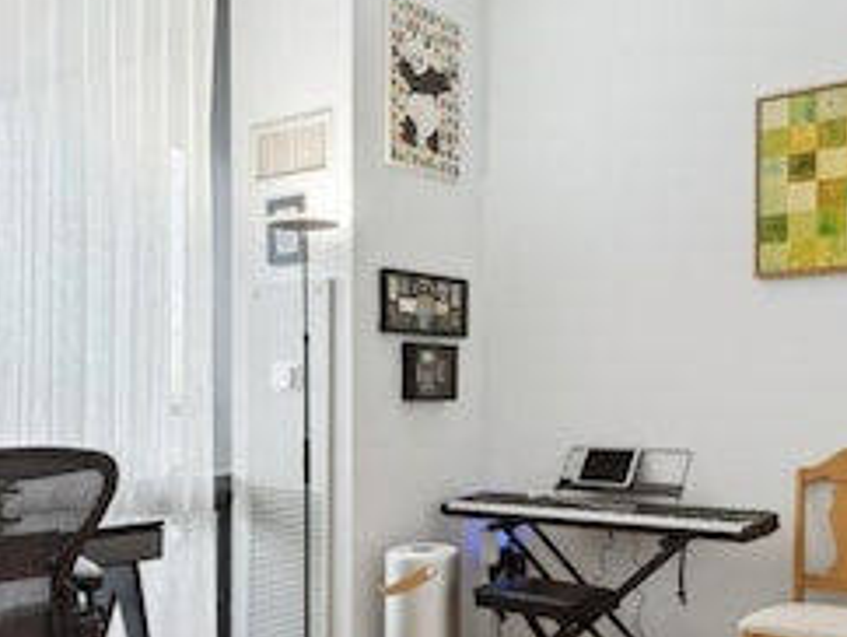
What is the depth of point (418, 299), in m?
4.297
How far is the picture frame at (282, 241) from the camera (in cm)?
416.4
